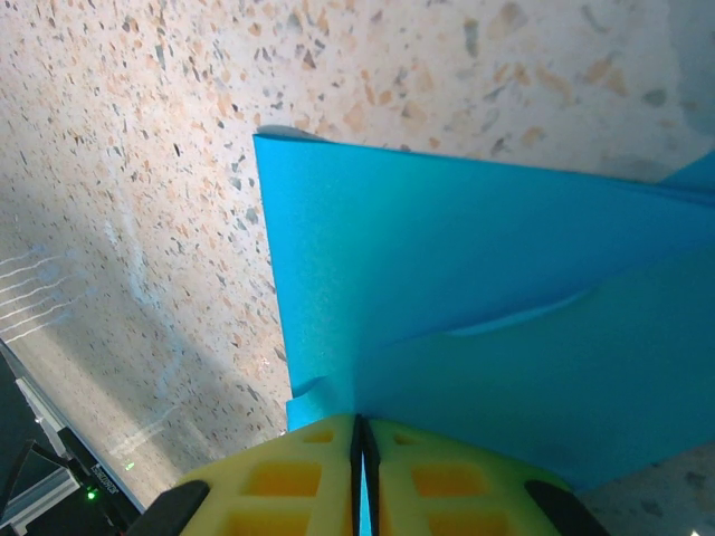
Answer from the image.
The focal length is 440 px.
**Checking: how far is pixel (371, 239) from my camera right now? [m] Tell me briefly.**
Looks like 0.069 m.

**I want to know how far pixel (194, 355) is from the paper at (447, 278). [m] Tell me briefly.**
It comes to 0.106 m.

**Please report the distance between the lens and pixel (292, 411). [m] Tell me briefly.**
About 0.108 m from the camera.

